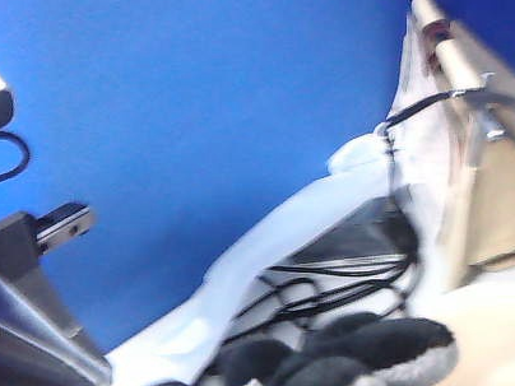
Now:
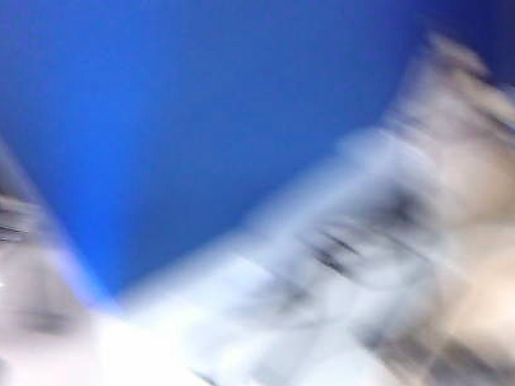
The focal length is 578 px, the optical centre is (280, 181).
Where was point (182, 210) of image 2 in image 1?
[132, 265]
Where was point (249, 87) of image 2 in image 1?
[185, 103]
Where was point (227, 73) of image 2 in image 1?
[150, 88]
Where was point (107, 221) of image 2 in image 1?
hidden
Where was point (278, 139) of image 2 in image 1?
[242, 165]
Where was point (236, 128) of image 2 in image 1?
[180, 156]
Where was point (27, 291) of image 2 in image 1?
out of view
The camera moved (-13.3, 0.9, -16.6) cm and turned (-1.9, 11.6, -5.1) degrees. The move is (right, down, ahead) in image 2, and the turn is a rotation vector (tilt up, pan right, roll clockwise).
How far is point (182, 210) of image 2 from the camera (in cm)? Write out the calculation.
In image 1: (132, 265)
Lens distortion: small
With the camera's turn undone = (132, 265) rotated by (1.9, -11.6, 5.1) degrees = (-7, 231)
Disparity in x = -7 − 182 = -189 px
Pixels from centre = -7 − 280 = -287 px
Depth = (focal length × move right − pixels from centre × move ahead) ÷ disparity = (578 × (-13.3) − (-287) × (-16.6)) ÷ (-189) = (-7687.4 − 4764.2) ÷ (-189) = -12451.6 ÷ (-189) = 65.9 cm
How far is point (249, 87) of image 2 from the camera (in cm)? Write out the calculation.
In image 1: (185, 103)
Lens distortion: small
With the camera's turn undone = (185, 103) rotated by (1.9, -11.6, 5.1) degrees = (67, 64)
Disparity in x = 67 − 249 = -182 px
Pixels from centre = 67 − 280 = -213 px
Depth = (focal length × move right − pixels from centre × move ahead) ÷ disparity = (578 × (-13.3) − (-213) × (-16.6)) ÷ (-182) = (-7687.4 − 3535.8) ÷ (-182) = -11223.2 ÷ (-182) = 61.7 cm
